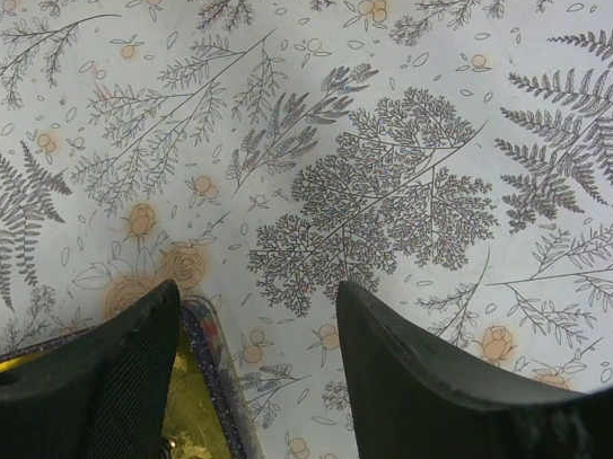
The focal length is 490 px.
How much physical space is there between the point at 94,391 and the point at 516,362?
266 millimetres

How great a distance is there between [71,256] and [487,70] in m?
0.274

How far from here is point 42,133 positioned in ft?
0.982

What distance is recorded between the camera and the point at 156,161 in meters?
0.296

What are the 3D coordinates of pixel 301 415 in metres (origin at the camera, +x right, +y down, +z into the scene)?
(-0.003, 0.111, 0.289)

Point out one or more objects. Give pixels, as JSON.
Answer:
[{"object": "yellow tin tray", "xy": [215, 420]}]

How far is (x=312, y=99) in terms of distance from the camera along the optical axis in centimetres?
29.2

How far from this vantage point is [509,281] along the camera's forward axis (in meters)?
0.286

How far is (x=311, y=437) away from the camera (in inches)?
11.38

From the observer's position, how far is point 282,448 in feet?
0.950

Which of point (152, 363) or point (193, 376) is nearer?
point (152, 363)

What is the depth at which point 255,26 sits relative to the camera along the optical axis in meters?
0.294

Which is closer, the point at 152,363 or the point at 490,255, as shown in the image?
the point at 152,363

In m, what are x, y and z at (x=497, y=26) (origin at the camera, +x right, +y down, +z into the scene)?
(0.108, -0.116, 0.288)

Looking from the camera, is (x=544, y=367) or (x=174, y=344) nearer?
(x=174, y=344)

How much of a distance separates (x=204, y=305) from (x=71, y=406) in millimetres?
226

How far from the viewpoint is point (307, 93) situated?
292mm

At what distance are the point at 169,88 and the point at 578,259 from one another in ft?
0.845
